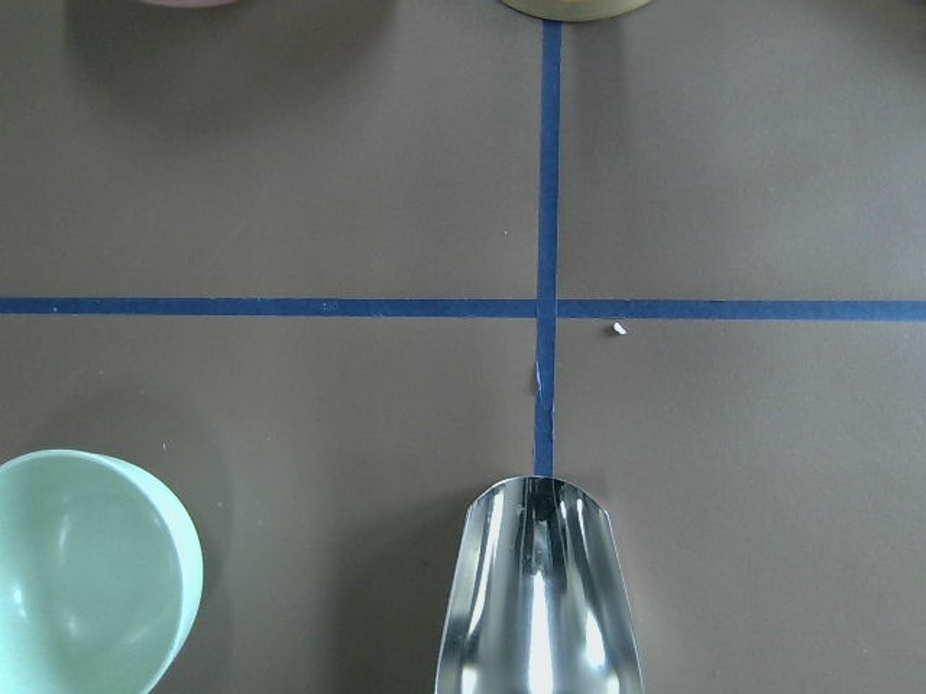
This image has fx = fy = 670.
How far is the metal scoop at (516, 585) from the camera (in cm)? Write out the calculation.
Real size: about 8.6 cm
Endpoints: (453, 585), (624, 585)
Size in the image = 624 - 453 = 171 px
Depth = focal length * real size / size in the image = 670 * 8.6 / 171 = 33.7 cm
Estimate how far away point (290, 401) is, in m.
0.375
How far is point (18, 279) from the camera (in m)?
0.399
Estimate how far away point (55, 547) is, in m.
0.376
